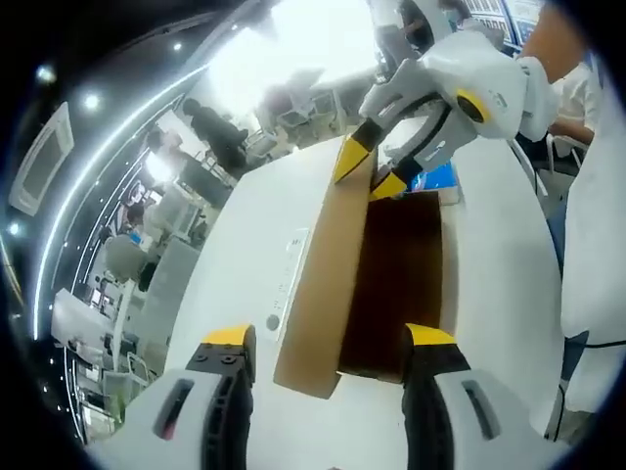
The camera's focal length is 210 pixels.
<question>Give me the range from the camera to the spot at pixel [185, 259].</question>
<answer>That's 834 mm.</answer>
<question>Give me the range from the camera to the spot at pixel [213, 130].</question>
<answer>That's 2077 mm.</answer>
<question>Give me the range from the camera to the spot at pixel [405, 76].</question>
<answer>That's 108 mm.</answer>
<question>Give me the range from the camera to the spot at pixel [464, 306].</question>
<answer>That's 266 mm.</answer>
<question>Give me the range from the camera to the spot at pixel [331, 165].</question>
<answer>That's 662 mm.</answer>
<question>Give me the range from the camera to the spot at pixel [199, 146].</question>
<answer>That's 2248 mm.</answer>
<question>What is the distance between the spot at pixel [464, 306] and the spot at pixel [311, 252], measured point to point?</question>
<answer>Straight line: 277 mm.</answer>
